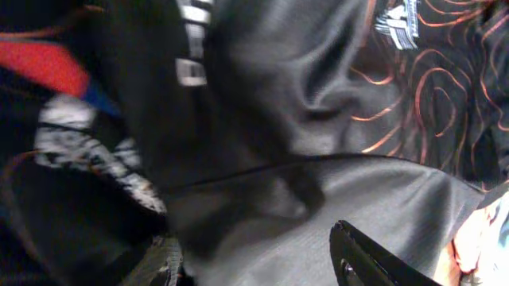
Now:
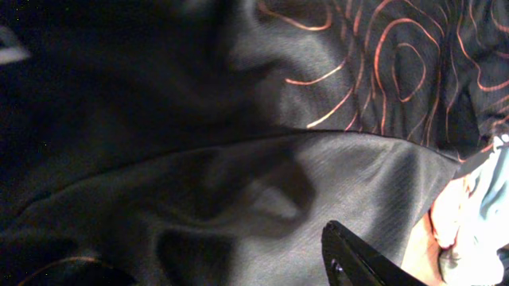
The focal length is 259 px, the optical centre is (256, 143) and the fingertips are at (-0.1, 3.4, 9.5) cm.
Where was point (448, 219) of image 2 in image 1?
[470, 244]
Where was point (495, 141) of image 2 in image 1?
out of view
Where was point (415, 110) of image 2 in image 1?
[447, 145]
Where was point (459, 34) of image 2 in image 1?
[482, 82]
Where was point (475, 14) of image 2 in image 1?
[497, 65]
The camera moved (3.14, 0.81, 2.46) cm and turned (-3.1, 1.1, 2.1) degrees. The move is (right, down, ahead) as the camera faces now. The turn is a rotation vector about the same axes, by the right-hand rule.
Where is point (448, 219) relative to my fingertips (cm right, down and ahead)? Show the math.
Same point in image 1: (470, 244)
Lens distortion: small, but there's too little parallax to triangulate reliably
Depth by eye ≈ 23.8 cm
Right of the camera ≈ 17.8 cm
Down from the camera ≈ 7.1 cm
From the fingertips = (right, down, depth) − fingertips = (17.8, 7.1, 23.8) − (-0.1, 3.4, 9.5) = (17.9, 3.7, 14.3) cm
Between the fingers? no
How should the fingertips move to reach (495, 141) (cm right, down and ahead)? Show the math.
Same point in image 1: out of view, so can't triangulate
Depth by eye ≈ 18.4 cm
Right of the camera ≈ 17.2 cm
Down from the camera ≈ -0.1 cm
From the fingertips = (right, down, depth) − fingertips = (17.2, -0.1, 18.4) − (-0.1, 3.4, 9.5) = (17.3, -3.5, 8.9) cm
Between the fingers? no
